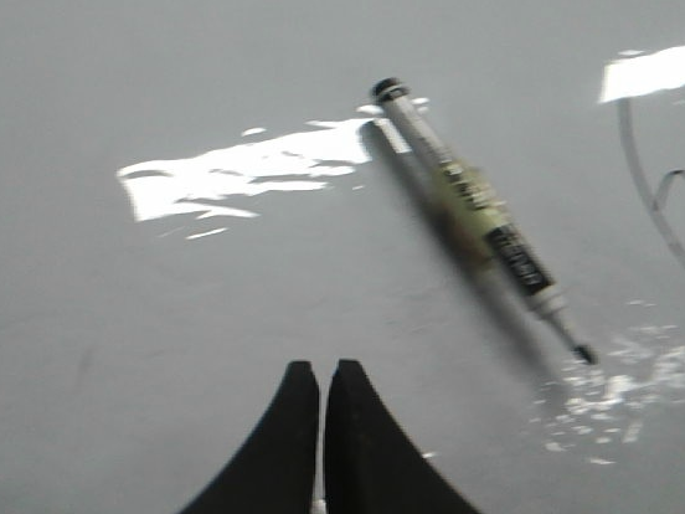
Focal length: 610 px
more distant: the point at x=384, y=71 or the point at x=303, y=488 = The point at x=384, y=71.
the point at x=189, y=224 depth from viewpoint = 8.8 inches.
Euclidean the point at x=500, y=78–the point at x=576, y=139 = 1.7 inches.
